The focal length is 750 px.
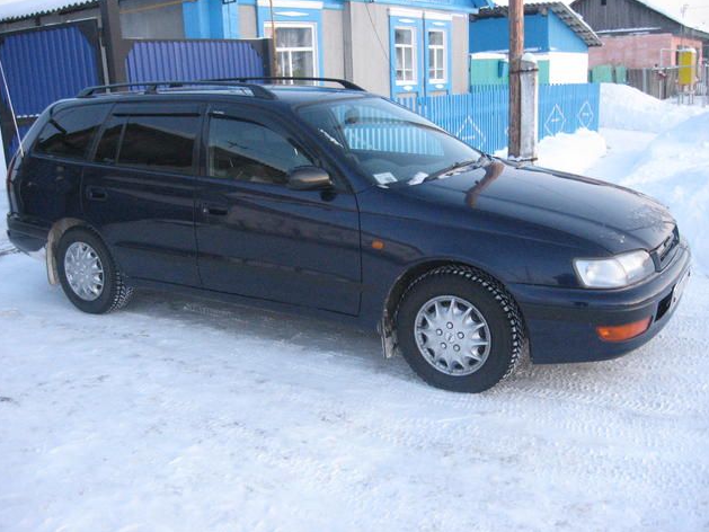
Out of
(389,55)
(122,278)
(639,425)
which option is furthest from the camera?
(389,55)

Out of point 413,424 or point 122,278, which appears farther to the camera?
point 122,278

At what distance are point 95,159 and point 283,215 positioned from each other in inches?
69.8

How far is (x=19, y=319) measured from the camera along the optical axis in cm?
556

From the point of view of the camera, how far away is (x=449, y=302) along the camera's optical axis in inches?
157

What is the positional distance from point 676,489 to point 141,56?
7842 mm

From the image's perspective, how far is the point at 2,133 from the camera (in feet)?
31.1

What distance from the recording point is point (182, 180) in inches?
191

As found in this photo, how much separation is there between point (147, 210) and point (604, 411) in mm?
3156

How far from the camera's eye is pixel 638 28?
4726 centimetres

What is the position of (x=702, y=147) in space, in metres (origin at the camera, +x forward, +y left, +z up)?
(11.83, -5.53, 1.89)

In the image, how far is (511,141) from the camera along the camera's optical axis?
31.6 feet

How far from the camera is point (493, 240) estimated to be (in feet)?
12.6

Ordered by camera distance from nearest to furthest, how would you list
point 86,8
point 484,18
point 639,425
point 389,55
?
point 639,425 → point 86,8 → point 389,55 → point 484,18

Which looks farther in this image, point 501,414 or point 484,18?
point 484,18

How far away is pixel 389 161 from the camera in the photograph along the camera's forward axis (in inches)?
180

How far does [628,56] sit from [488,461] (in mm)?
46453

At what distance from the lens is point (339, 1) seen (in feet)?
50.6

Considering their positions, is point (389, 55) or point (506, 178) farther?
point (389, 55)

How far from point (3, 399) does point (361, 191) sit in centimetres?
231

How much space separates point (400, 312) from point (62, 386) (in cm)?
200

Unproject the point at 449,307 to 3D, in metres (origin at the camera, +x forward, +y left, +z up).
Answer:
(3.97, -0.51, -0.22)

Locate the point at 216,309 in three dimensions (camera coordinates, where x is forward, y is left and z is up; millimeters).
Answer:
(5640, 1041, -329)
